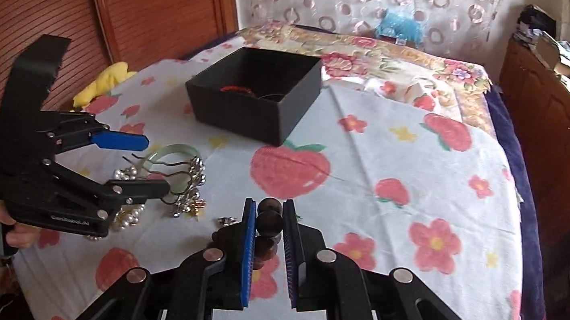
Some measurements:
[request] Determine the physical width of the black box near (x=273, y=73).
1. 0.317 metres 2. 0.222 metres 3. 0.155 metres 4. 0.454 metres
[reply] 3.
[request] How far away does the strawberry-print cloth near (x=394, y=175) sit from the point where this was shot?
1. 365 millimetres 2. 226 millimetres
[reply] 2.
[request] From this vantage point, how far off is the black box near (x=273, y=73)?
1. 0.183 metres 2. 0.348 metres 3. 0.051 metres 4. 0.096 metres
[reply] 2.
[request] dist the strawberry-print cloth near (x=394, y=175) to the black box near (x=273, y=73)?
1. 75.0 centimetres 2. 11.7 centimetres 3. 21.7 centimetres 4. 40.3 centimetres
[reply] 3.
